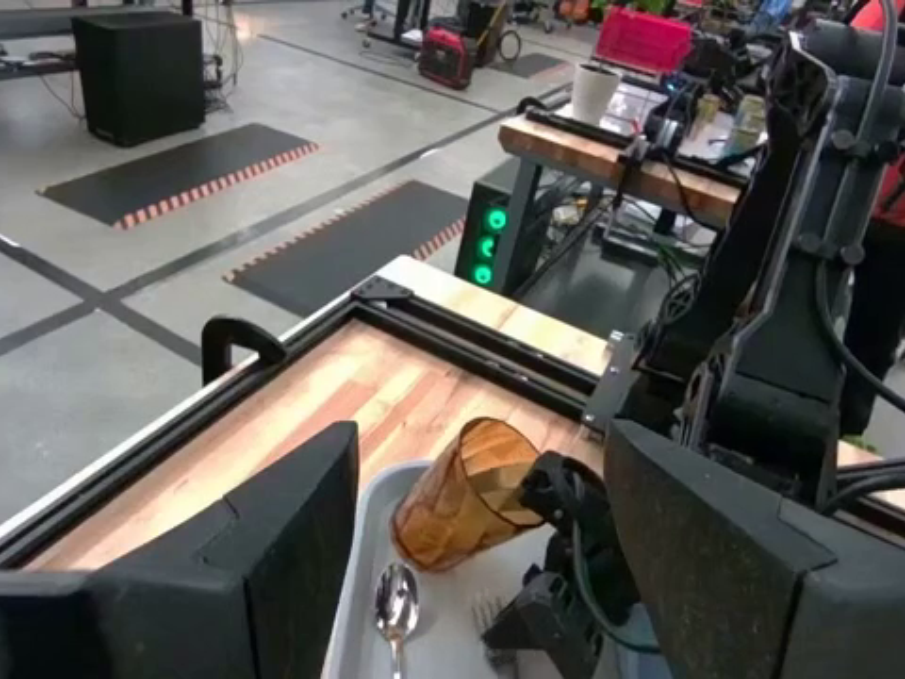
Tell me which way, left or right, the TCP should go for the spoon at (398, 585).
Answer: That's left.
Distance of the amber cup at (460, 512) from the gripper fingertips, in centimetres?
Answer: My estimate: 33.8 cm.
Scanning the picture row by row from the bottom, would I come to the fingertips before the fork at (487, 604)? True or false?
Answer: False.
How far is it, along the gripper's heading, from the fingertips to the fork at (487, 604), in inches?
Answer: About 11.5 in, forward only.
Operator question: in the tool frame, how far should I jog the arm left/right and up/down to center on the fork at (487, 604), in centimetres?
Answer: The gripper should go 3.1 cm right and 30.7 cm down.
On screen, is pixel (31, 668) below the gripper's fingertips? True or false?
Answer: True.
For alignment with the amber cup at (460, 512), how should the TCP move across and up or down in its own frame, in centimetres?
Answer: It's 0.8 cm right and 20.4 cm down.
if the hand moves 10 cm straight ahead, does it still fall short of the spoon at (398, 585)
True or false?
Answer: true
